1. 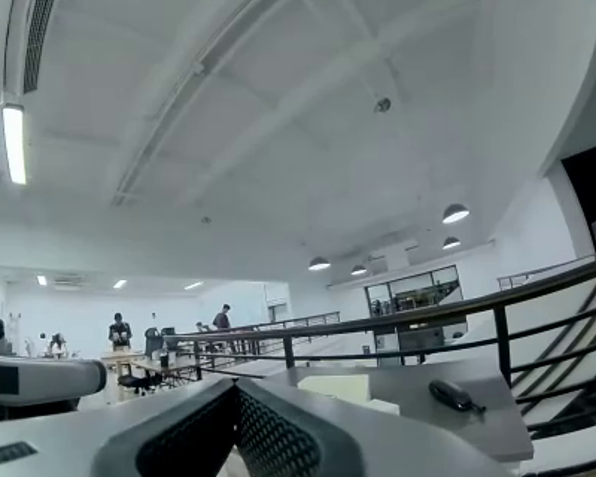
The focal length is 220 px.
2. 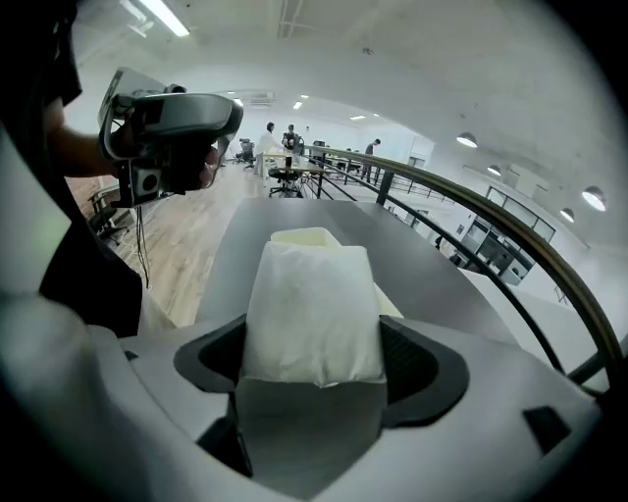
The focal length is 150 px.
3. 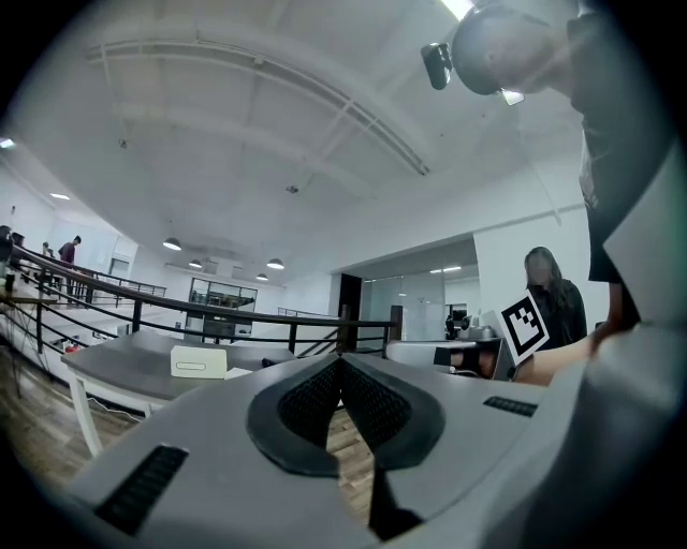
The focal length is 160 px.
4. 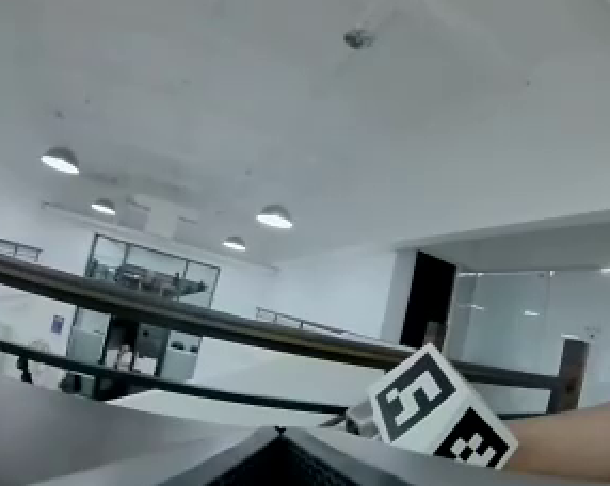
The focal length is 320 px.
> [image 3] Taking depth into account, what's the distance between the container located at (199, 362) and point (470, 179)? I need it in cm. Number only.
319
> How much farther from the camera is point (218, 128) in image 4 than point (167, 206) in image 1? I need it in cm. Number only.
75
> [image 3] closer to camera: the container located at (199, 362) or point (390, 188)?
container located at (199, 362)
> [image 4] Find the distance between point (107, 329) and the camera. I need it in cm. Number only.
715
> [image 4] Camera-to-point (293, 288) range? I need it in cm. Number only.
654
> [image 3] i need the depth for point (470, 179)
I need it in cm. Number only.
170
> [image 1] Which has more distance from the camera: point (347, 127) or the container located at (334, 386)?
point (347, 127)
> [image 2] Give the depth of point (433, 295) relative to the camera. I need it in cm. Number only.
35
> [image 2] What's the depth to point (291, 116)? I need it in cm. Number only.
491
